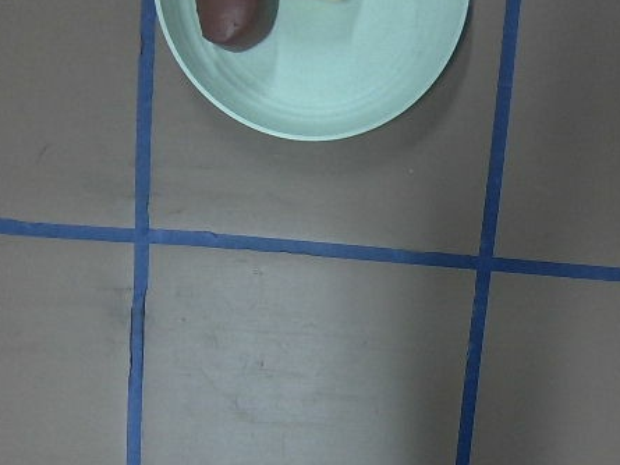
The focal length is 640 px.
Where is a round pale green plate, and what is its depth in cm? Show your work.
Location: (339, 68)
Endpoints: (173, 52), (452, 52)
Size in pixels = 452 − 173 = 279 px
Real size ≈ 17.7 cm
Depth = focal length × real size / size in pixels = 640 × 17.7 / 279 = 40.6 cm
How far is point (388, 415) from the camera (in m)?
0.472
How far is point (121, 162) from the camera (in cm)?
44.5
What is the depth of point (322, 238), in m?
0.453
